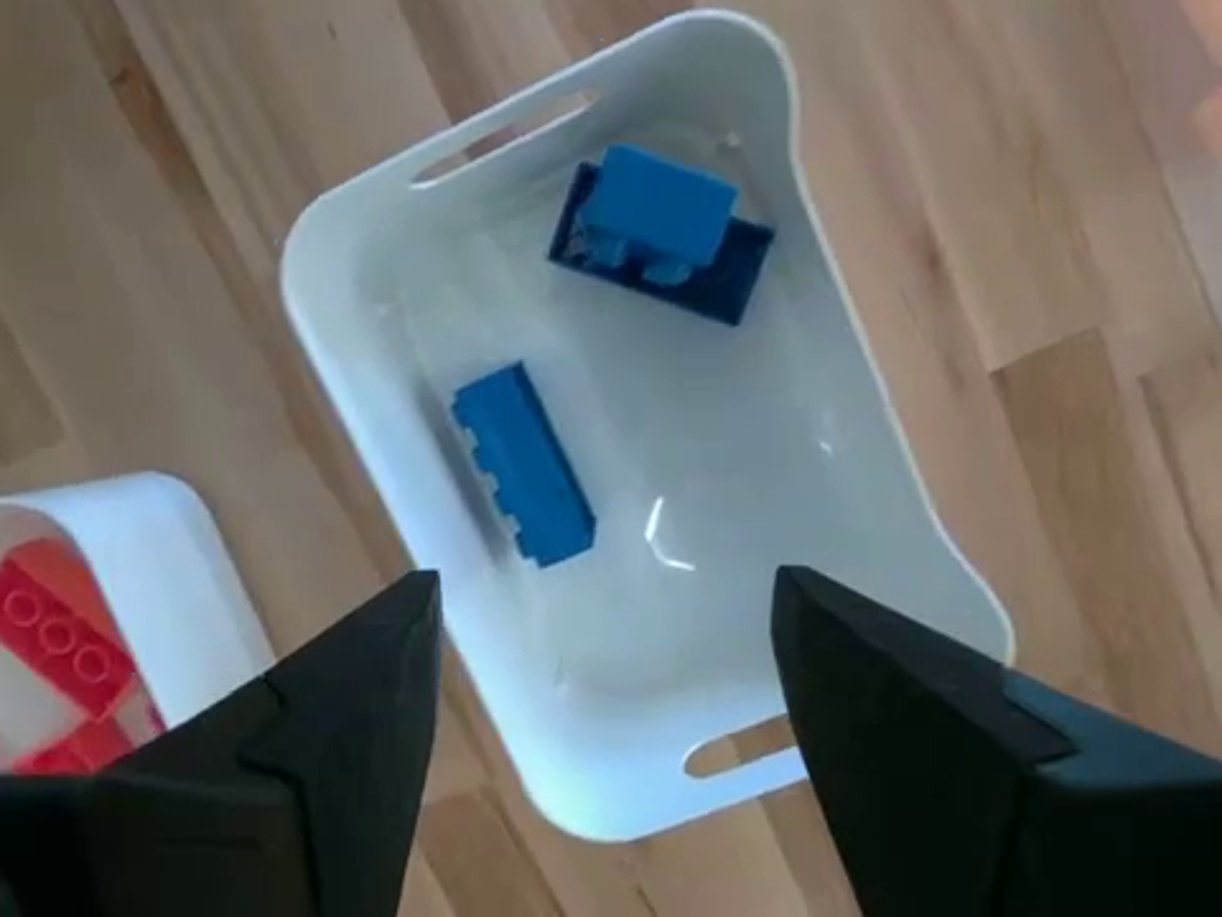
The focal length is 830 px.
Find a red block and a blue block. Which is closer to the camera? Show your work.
Red block: pixel (16, 610), depth ≈ 29.9 cm
Blue block: pixel (518, 454), depth ≈ 26.3 cm
Depths: 26.3 < 29.9
Answer: blue block
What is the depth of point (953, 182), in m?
0.270
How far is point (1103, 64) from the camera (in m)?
0.261
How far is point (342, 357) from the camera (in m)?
0.233
